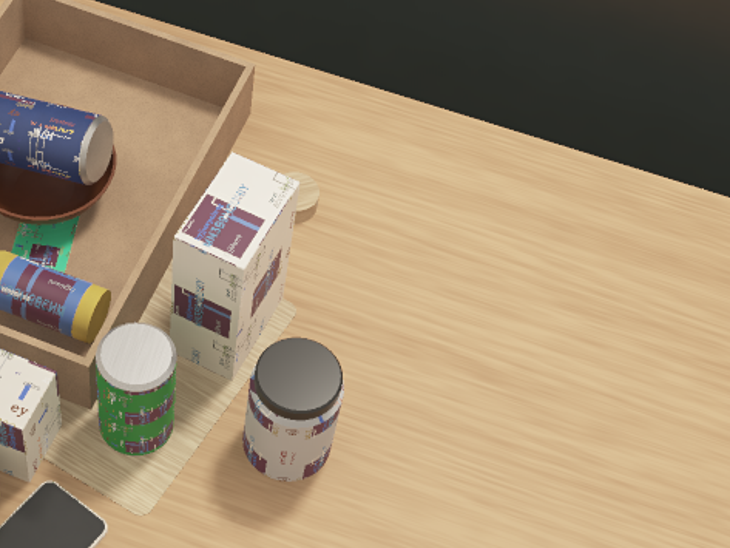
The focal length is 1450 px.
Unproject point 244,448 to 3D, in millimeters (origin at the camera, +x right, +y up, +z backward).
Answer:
(-105, -153, -1261)

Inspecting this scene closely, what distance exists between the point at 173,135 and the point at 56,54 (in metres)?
0.161

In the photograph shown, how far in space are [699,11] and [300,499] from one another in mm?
668

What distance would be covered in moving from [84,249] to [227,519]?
30.7 cm

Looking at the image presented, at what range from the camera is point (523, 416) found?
1330mm

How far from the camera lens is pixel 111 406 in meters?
1.187

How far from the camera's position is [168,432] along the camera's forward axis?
125.2 cm

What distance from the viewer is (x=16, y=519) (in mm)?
1198

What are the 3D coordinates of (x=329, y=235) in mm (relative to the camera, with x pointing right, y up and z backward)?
(-35, 38, -1416)

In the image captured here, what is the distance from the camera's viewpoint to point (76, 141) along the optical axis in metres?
1.299

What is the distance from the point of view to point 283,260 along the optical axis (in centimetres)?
129.1

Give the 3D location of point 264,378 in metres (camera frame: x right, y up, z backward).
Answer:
(-0.081, -0.085, -1.173)

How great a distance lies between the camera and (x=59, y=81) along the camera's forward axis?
1478 mm

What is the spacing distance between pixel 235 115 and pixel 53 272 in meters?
0.255

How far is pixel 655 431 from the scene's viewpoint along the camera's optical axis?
133.9 cm

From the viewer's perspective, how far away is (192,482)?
1.248m
